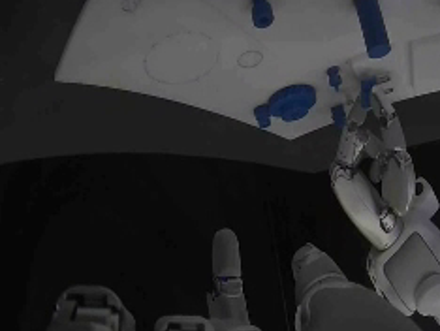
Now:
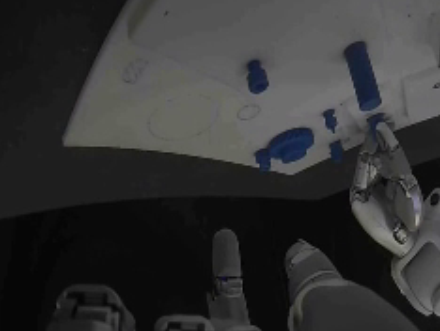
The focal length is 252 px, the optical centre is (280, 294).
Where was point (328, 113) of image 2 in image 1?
[332, 71]
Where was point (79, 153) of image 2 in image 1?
[71, 91]
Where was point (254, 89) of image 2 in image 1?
[258, 23]
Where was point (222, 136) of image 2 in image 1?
[221, 84]
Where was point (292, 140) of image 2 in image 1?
[293, 97]
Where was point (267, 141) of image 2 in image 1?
[268, 97]
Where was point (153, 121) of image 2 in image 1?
[150, 59]
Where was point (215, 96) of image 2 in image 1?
[216, 36]
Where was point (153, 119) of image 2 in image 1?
[150, 56]
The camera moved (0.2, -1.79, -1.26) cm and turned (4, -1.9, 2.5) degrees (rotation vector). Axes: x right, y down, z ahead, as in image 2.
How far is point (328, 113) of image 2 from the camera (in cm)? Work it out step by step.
Same point in image 1: (332, 71)
Lens distortion: too large to triangulate
Depth by eye ≈ 25.6 cm
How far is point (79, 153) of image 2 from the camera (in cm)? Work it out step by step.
Same point in image 1: (71, 91)
Lens distortion: too large to triangulate
Depth by eye ≈ 17.0 cm
